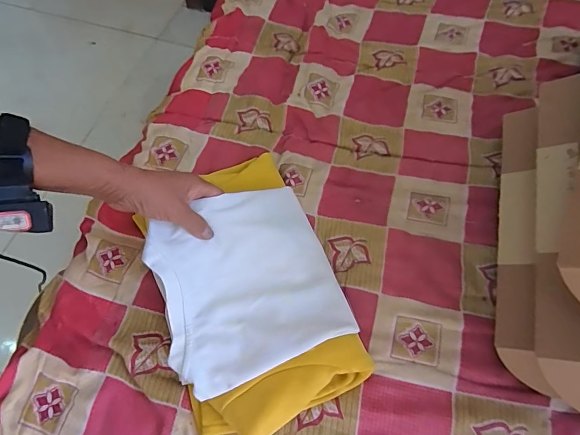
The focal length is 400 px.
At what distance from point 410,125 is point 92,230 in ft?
1.664

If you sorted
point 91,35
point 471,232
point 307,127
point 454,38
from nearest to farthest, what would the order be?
point 471,232 → point 307,127 → point 454,38 → point 91,35

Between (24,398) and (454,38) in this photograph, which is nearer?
(24,398)

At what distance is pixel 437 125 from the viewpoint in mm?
634

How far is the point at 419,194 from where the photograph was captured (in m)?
0.583

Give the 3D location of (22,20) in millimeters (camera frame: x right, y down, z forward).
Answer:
(-1130, -832, 1671)

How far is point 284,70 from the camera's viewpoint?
679mm

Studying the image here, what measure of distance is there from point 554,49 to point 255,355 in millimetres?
725

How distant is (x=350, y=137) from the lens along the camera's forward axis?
62.6cm

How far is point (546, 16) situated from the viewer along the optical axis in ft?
2.461

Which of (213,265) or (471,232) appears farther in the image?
(471,232)

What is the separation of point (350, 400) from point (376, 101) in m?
0.458

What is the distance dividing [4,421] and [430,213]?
1.944 feet

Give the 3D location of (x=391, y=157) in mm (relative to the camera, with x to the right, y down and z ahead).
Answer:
(157, -93, 612)

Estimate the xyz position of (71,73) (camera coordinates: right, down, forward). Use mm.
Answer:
(-883, -581, 1598)

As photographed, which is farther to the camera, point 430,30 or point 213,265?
point 430,30

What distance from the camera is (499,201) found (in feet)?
1.788

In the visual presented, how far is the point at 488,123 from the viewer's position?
632 mm

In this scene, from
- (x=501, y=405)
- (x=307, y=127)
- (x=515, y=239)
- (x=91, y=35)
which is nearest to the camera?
(x=501, y=405)

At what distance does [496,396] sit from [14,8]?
2.157m

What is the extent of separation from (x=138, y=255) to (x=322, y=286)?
0.254m

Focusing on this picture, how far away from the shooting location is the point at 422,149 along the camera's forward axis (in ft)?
2.016

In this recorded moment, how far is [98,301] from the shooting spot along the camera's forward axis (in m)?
0.515
